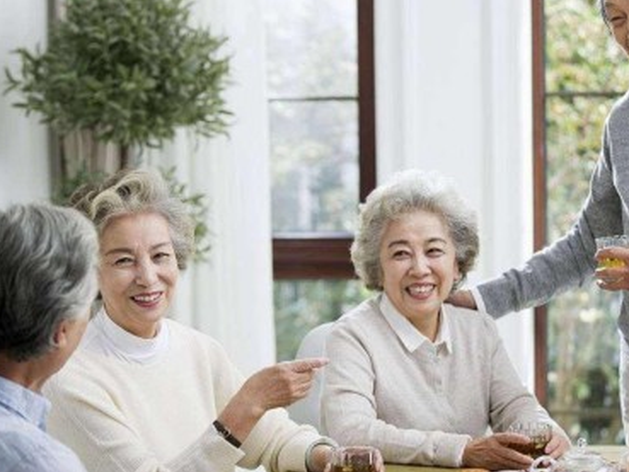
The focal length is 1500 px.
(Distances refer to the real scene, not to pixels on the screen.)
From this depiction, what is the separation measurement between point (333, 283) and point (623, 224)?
1.70 meters

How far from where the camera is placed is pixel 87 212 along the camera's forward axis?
2810 mm

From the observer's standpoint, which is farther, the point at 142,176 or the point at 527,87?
the point at 527,87

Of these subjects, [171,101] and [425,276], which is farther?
[171,101]

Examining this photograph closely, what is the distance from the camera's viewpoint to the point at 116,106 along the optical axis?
4306 mm

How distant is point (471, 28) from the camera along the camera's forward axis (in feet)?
15.5

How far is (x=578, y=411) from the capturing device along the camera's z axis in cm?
493

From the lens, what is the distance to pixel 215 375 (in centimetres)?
296

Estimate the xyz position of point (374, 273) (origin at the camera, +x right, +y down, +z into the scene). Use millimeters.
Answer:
(126, 79, 3161)

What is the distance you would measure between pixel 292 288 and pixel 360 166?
47 centimetres

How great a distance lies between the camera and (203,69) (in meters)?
4.47

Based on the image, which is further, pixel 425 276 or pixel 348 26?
pixel 348 26

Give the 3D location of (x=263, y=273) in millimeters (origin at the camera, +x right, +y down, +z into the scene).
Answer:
(-164, 120, 4802)

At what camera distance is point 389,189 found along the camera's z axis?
10.4ft

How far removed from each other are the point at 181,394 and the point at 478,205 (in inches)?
81.8

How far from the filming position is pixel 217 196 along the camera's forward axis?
4792 mm

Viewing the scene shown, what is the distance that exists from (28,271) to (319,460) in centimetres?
104

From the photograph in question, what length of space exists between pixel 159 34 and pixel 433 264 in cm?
166

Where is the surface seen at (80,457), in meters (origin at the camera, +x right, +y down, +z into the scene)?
(-0.41, 0.39, 2.63)

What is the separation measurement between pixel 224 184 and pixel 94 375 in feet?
6.94

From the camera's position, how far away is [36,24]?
4727mm
